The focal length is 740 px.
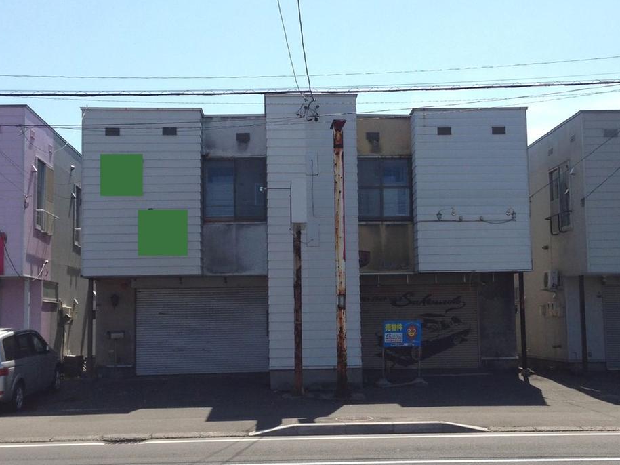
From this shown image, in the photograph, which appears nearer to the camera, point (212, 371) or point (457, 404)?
point (457, 404)

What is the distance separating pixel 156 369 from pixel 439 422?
31.4ft

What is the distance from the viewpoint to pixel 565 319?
2091 centimetres

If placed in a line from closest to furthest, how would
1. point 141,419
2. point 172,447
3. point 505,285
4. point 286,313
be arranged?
point 172,447, point 141,419, point 286,313, point 505,285

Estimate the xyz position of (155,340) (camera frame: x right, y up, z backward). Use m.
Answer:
(-4.13, -2.89, -19.76)

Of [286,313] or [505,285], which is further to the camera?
[505,285]

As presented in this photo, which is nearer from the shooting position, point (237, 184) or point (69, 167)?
point (237, 184)

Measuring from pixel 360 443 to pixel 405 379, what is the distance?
7.87 metres

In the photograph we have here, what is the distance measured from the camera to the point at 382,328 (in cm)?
2031

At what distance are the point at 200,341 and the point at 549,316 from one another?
10.4 m

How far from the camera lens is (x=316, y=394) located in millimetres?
16319

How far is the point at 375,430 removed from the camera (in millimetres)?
12301

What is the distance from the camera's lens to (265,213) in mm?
18736

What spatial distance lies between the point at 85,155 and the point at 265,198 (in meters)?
4.57

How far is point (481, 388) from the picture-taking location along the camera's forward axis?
1726 cm

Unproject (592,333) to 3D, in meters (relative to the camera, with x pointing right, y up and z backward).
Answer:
(7.88, -2.81, -20.60)

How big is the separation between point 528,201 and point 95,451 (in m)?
12.6

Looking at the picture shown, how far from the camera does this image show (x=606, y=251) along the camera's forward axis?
64.8 ft

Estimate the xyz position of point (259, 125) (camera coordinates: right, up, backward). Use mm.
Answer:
(-1286, 2738, -18951)

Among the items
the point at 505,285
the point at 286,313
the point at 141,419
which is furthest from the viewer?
the point at 505,285

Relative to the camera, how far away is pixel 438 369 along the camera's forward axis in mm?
20311

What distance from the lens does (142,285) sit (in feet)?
64.2

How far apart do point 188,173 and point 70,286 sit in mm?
8272
